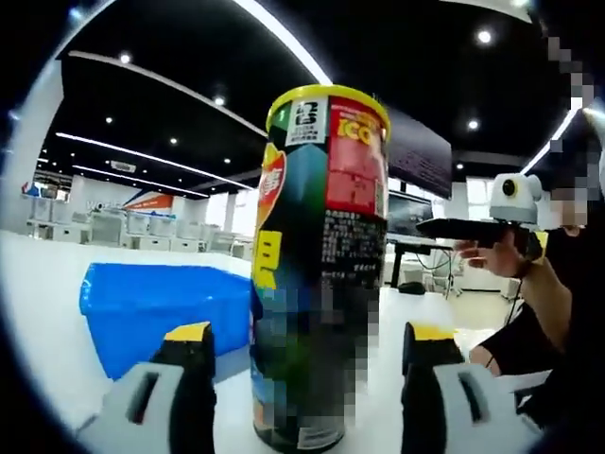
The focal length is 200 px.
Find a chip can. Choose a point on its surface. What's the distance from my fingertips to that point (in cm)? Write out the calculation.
Where the fingertips would meet: at (305, 306), depth ≈ 12.4 cm
Chip can: at (317, 274), depth ≈ 7.2 cm
Forward = object depth - fingertip depth = 7.2 - 12.4 = -5.2 cm
Right of the fingertips ≈ 0.6 cm
Down from the fingertips ≈ -3.4 cm
Straight-line distance = √(forward² + right² + down²) = √((-5.2)² + 0.6² + (-3.4)²) = 6.2 cm
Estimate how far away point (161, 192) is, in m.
5.37
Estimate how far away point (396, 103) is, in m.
2.21
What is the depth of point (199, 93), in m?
1.99
